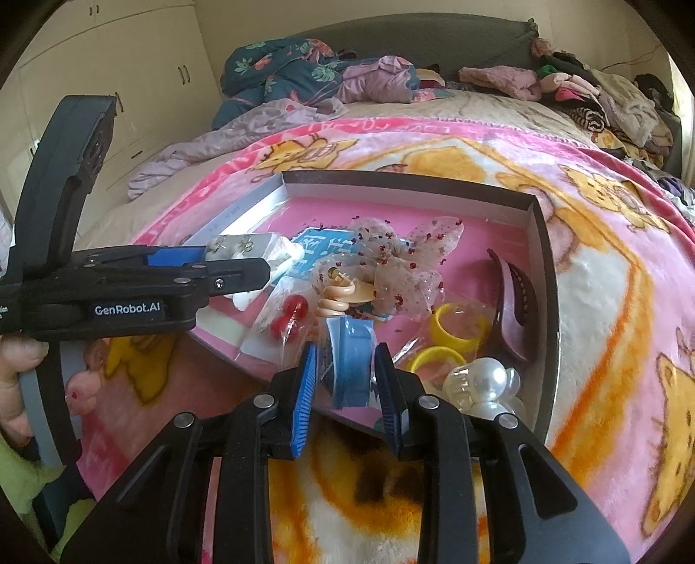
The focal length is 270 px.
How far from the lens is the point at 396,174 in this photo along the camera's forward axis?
25.7 cm

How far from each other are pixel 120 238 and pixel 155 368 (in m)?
0.541

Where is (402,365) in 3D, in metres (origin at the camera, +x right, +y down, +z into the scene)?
(0.031, 0.042, 0.136)

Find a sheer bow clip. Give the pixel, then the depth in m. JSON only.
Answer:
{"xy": [403, 265], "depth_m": 0.157}

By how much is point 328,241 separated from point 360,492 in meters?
0.203

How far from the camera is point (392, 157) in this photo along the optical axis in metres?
0.378

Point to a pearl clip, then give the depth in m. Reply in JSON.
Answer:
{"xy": [482, 382], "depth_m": 0.095}

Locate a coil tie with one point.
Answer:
(335, 300)

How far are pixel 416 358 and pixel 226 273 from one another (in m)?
0.107

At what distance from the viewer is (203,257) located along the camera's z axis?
178mm

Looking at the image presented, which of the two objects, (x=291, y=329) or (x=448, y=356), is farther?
(x=291, y=329)

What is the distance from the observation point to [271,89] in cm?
93.3

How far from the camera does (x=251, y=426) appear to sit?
64mm

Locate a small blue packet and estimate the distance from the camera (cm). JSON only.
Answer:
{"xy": [351, 359], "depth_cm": 10.9}

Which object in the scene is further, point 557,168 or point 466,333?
point 557,168

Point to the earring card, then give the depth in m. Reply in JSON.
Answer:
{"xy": [243, 246], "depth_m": 0.166}

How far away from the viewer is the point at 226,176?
0.476 metres

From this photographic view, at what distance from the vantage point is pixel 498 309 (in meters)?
0.133

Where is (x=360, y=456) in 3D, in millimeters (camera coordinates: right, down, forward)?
(8, 89, 119)

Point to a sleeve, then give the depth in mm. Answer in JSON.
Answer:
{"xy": [291, 316], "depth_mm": 161}

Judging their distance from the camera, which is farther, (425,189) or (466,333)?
(425,189)

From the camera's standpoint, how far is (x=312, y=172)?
11.95 inches

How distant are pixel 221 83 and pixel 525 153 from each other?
57.05 inches
